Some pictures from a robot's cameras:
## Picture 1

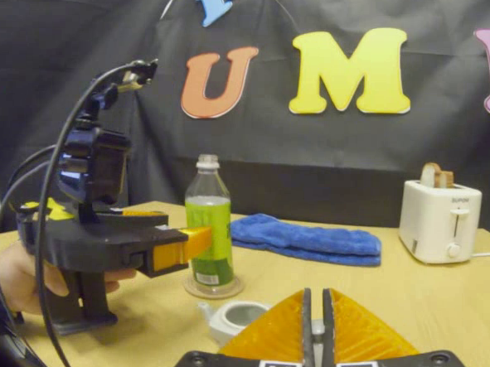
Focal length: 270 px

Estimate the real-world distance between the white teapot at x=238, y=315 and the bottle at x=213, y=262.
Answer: Around 12.4 cm
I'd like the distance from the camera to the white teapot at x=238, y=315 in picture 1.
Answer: Around 22.7 cm
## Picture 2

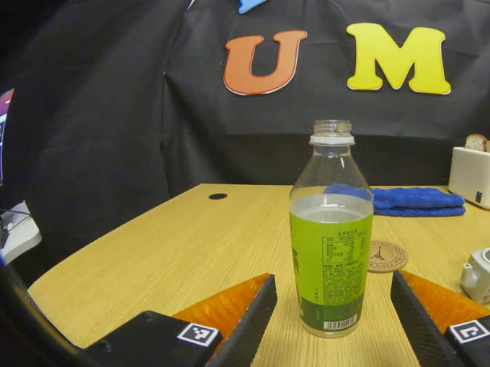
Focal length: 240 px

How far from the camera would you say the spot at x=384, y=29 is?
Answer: Around 47.2 cm
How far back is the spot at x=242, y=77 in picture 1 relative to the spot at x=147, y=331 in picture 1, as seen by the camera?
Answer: Around 57.8 cm
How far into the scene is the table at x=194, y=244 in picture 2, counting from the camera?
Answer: Around 36.9 cm
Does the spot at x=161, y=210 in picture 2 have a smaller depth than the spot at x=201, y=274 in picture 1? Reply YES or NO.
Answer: NO
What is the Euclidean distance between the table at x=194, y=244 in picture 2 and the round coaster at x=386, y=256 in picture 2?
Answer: Around 29.9 cm
